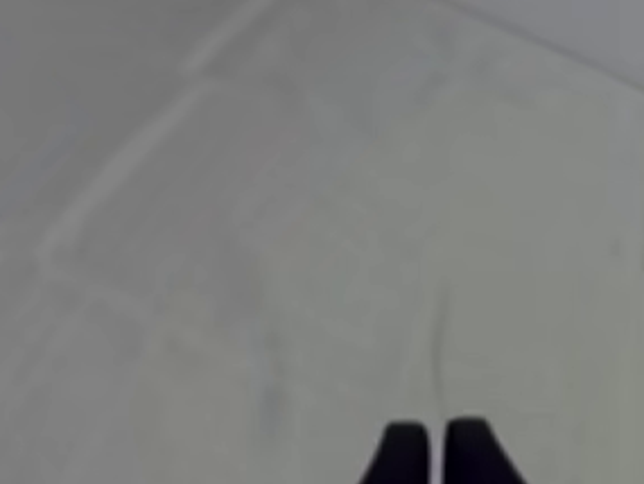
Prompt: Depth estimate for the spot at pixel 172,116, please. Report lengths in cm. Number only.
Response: 49.2

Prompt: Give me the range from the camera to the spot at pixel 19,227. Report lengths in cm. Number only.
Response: 40.5

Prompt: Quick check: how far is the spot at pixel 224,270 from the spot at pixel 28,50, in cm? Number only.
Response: 22.2

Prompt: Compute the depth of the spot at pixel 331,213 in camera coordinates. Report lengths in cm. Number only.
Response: 45.5

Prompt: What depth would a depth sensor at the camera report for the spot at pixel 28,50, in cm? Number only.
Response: 51.9

